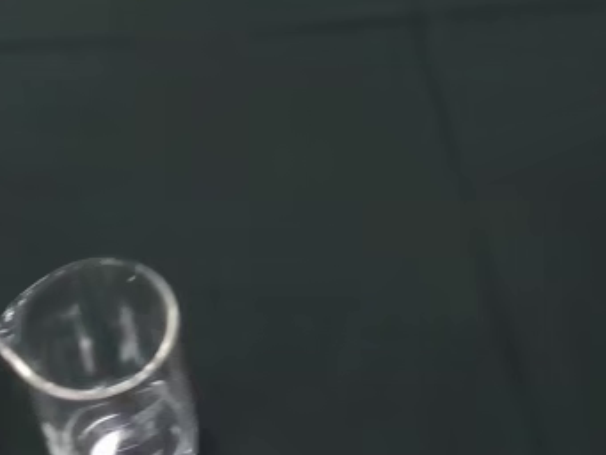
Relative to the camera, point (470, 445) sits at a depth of twenty inches.
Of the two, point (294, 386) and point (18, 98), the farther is point (18, 98).
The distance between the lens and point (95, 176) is twenty-four inches.
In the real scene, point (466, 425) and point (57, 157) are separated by eleven inches, point to point.
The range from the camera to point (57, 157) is twenty-five inches.
